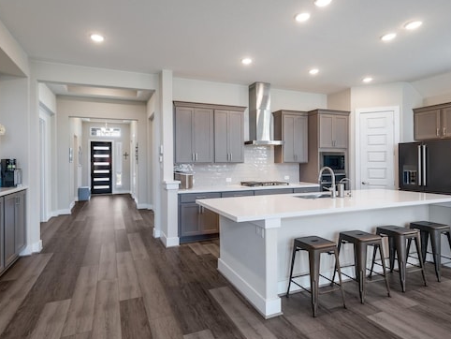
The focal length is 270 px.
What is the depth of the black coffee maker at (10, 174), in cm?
347.7
